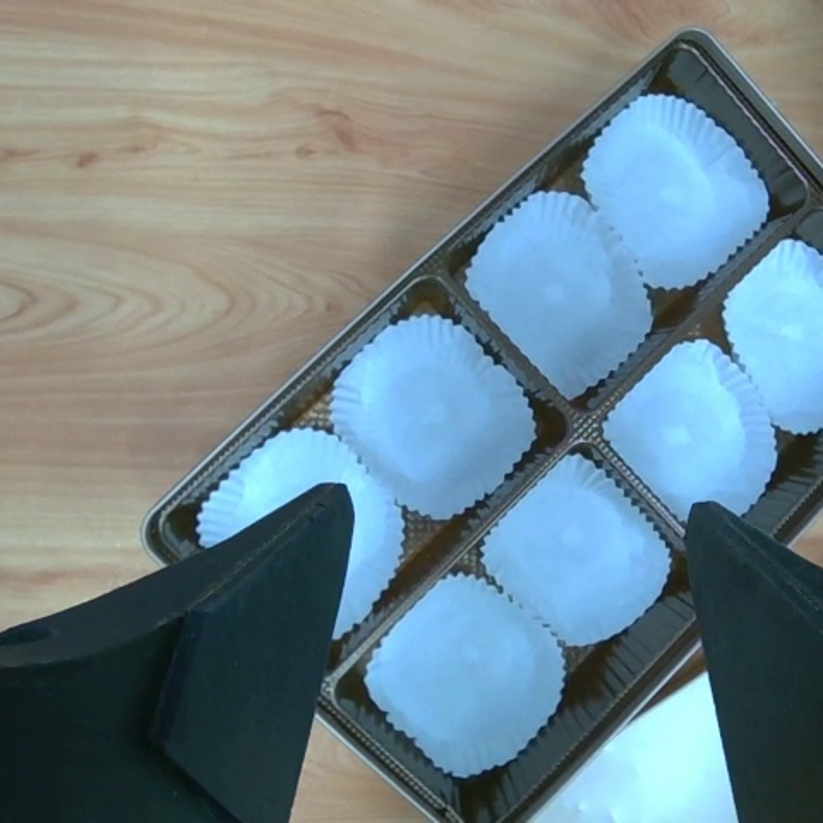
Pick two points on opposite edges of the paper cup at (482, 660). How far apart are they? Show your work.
Physical size ≈ 7.6 cm
Opposite edges: (411, 738), (525, 614)
Size in pixels = √((525 − 411)² + (738 − 614)²) = 168 px
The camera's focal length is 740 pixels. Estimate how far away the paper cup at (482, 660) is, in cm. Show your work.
Depth = focal length × physical size / size in pixels = 740 × 7.6 / 168 = 33.5 cm
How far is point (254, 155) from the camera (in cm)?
34.4
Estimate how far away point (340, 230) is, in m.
0.350
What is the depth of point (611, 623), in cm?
36.1
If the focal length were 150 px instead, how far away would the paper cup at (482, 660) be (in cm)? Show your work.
Depth = focal length × physical size / size in pixels = 150 × 7.6 / 168 = 6.8 cm
